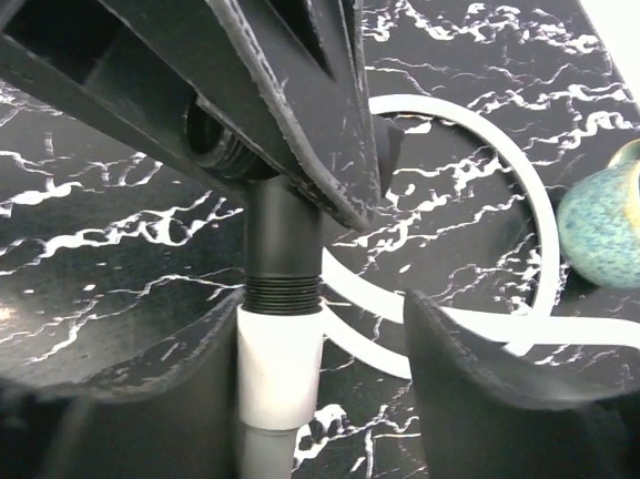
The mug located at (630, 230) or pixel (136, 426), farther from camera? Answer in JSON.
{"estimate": "mug located at (630, 230)"}

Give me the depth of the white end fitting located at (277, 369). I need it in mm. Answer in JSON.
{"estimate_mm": 105}

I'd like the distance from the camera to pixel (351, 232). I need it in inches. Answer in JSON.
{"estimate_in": 12.9}

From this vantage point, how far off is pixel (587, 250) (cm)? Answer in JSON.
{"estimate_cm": 35.4}

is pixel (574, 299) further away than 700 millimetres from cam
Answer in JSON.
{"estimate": false}

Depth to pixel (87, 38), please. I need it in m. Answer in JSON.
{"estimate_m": 0.089}

